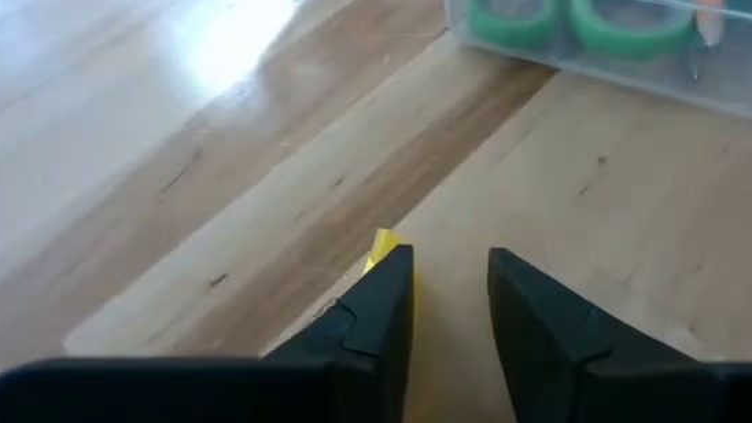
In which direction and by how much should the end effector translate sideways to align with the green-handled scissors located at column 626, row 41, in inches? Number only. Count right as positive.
2.2
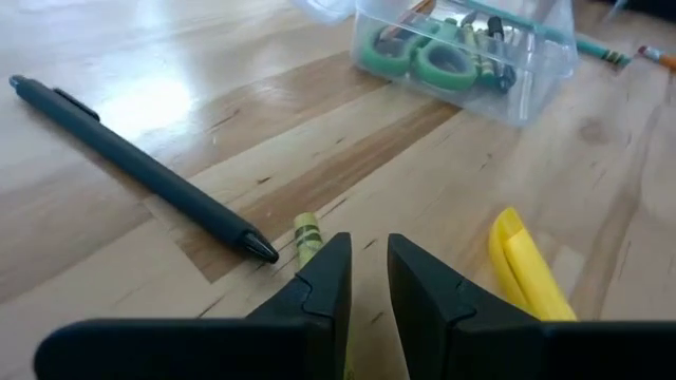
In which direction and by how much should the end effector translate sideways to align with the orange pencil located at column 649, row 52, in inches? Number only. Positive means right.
9.3
